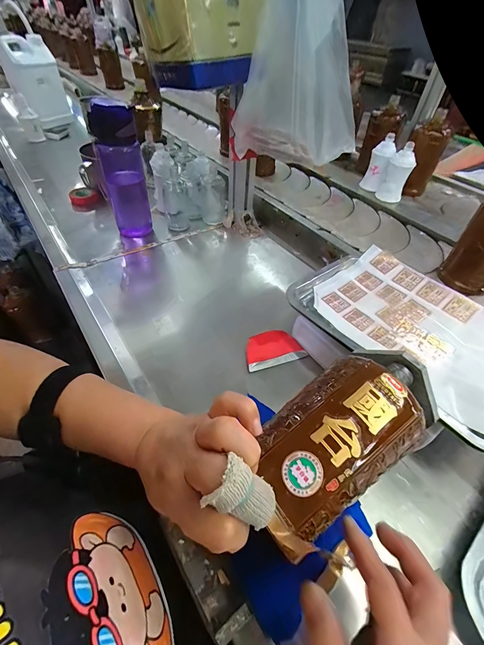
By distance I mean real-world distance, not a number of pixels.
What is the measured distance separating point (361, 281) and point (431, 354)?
0.507 feet

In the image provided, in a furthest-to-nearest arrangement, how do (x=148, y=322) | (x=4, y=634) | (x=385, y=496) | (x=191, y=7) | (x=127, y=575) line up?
(x=148, y=322) > (x=191, y=7) > (x=385, y=496) > (x=127, y=575) > (x=4, y=634)

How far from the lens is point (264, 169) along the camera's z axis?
77.3 centimetres

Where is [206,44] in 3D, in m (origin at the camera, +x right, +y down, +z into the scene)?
(-0.047, -0.365, 0.376)

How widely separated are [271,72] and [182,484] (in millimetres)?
537

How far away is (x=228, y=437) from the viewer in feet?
0.577

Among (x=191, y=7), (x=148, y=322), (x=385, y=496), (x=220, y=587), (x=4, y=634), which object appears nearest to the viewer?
(x=4, y=634)

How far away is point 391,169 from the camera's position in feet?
2.213

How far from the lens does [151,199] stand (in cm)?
74.2

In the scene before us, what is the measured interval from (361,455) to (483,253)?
17.62 inches

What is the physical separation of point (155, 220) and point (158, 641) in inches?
26.55

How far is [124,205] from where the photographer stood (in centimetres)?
58.2

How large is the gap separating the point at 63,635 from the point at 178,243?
0.595 metres

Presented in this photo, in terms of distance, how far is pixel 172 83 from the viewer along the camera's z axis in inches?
16.03

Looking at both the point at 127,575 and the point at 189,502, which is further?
the point at 127,575

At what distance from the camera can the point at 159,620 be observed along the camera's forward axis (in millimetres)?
214

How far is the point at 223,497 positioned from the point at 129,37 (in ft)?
9.484

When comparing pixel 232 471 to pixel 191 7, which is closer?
pixel 232 471

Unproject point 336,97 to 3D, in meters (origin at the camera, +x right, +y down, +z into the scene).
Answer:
(0.149, -0.354, 0.450)

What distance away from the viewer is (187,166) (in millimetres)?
653

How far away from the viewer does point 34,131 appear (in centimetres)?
87.2

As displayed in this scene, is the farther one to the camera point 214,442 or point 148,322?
point 148,322

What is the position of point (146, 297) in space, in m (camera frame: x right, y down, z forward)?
(-0.235, -0.062, 0.704)
